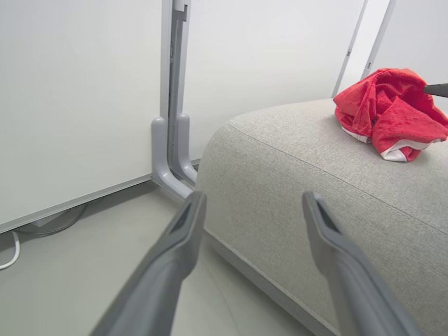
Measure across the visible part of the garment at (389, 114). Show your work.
Actual size: about 14.1 cm
Edges: (366, 76), (416, 157)
Size in the image = sqrt((416 - 366)^2 + (157 - 76)^2) = 95 px
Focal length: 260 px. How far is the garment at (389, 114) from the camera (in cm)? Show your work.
Distance from the camera = focal length * actual size / size in the image = 260 * 14.1 / 95 = 38.6 cm
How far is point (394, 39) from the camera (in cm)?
118.5
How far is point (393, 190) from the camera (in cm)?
32.8
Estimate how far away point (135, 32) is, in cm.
52.1
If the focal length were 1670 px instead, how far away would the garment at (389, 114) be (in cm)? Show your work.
Distance from the camera = focal length * actual size / size in the image = 1670 * 14.1 / 95 = 247.9 cm
